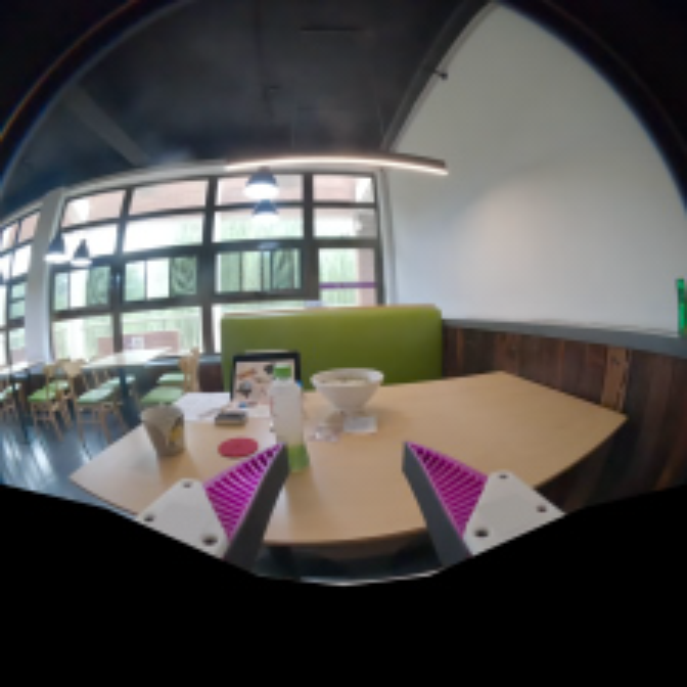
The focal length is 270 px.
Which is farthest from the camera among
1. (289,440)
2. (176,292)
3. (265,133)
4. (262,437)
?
(176,292)

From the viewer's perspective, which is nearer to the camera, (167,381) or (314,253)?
(167,381)

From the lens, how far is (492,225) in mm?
1280

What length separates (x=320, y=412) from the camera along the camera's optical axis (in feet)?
2.391

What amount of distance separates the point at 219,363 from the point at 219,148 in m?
2.685

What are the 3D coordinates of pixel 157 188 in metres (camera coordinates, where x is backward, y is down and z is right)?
(-2.553, -2.149, -2.597)

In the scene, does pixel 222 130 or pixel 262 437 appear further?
pixel 222 130

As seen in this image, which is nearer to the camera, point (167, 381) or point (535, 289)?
point (535, 289)

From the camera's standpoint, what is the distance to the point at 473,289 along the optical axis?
5.199 ft

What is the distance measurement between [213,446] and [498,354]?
111.8cm

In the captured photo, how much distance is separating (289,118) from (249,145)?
2.223ft

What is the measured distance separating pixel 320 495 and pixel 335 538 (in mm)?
100

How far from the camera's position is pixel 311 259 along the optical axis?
10.571 ft

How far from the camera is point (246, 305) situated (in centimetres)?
311.6

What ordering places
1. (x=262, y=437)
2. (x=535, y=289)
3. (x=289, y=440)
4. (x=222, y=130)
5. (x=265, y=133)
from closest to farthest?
(x=289, y=440) < (x=262, y=437) < (x=535, y=289) < (x=222, y=130) < (x=265, y=133)

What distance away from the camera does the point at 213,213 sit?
2.872 metres

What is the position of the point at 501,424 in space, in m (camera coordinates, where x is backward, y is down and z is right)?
(-0.529, 0.193, 0.369)

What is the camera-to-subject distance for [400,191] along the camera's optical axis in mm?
2614

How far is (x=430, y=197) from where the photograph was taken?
1972mm

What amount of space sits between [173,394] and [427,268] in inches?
96.51

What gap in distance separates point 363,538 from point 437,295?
6.922 ft

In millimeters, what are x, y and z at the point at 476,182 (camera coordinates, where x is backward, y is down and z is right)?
(-1313, -1010, 839)

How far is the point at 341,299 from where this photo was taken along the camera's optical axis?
3364 mm
